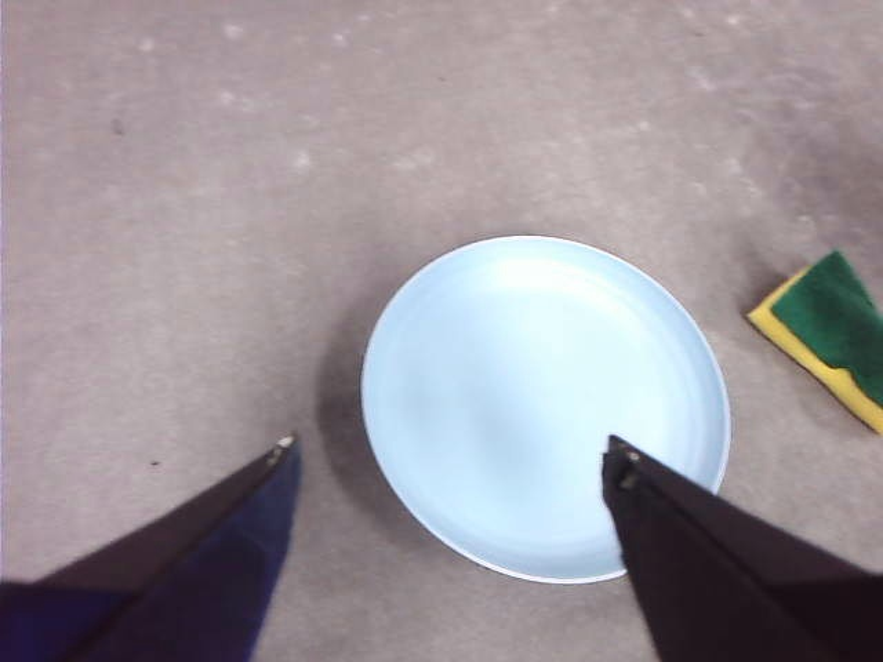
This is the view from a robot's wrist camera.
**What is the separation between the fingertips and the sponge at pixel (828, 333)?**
33.2 centimeters

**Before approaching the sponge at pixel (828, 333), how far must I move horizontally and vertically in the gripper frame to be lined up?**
22.4 centimeters to the right / 6.0 centimeters down

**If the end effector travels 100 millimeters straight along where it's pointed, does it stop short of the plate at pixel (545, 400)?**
Yep

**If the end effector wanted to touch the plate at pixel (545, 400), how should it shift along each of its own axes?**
5.5 centimeters to the right / 9.5 centimeters down / 21.6 centimeters forward

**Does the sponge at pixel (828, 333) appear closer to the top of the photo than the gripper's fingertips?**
Yep

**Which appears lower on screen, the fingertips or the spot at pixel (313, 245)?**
The fingertips

